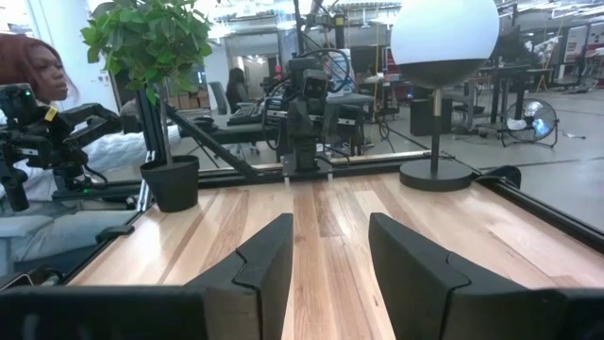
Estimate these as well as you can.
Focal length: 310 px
Of the surface at (188, 21) and the surface at (512, 71), which sits deeper in the scene?
The surface at (512, 71)
Find the distance between the surface at (504, 41) and the camera.
389.7cm
How much more distant than the surface at (508, 231) is the surface at (185, 125)?
25.3cm
how far away is the surface at (166, 109) from the camera in this shot
67.8cm
What's the depth of the surface at (306, 181) in this frame?
76.1cm
